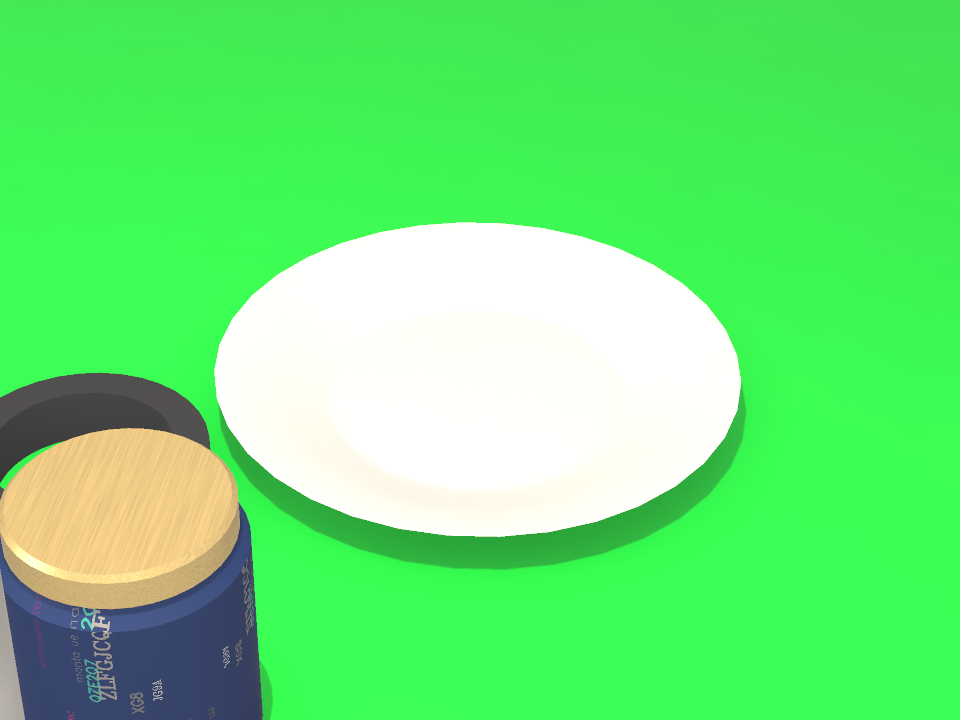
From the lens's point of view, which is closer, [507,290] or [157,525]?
[157,525]

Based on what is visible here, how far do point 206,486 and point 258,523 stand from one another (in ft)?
0.510

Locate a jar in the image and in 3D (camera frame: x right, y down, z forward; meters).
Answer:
(130,582), at (-0.112, 0.071, 0.647)

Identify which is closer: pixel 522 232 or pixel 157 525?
pixel 157 525

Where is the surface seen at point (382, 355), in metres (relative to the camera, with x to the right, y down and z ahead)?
(-0.045, -0.002, 0.925)

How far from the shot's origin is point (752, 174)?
106.8 cm

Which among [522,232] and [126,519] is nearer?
[126,519]

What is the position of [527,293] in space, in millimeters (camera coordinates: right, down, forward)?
(23, -32, 960)

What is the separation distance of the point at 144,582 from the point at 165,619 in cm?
1.7

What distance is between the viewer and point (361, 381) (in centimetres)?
90.9

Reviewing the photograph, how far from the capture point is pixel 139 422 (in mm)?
870

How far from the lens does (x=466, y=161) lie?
1.073m

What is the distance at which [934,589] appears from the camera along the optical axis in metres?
0.811

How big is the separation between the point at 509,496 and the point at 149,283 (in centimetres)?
23.7

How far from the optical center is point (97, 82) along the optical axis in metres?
1.136

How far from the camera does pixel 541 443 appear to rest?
0.875 meters

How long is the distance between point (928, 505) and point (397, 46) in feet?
1.539

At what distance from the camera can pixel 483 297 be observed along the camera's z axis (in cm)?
96.0
